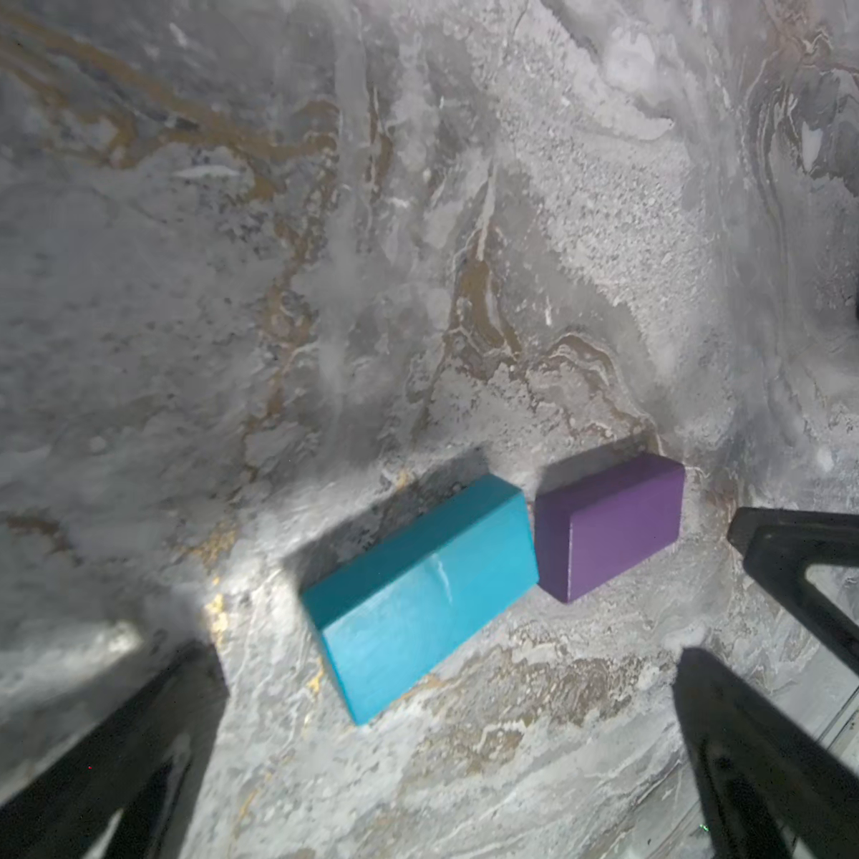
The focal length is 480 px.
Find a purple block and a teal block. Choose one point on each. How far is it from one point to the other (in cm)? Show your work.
Purple block: at (608, 520), depth ≈ 15.0 cm
Teal block: at (408, 600), depth ≈ 11.1 cm
Difference in the image plane ≈ 6.0 cm
Depth difference = 15.0 - 11.1 = 3.9 cm
Distance = √(difference in the image plane² + depth difference²) = √(6.0² + 3.9²) = 7.2 cm
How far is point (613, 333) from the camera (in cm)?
15.9
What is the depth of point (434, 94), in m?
0.109
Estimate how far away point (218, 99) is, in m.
0.086
